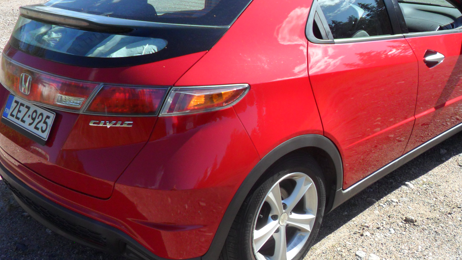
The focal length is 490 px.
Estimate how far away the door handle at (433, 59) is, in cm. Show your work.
Edges: (423, 58), (444, 58)
Real size ≈ 12.3 cm
Size in pixels = 444 - 423 = 21 px
Depth = focal length · real size / size in pixels = 490 · 12.3 / 21 = 287.0 cm
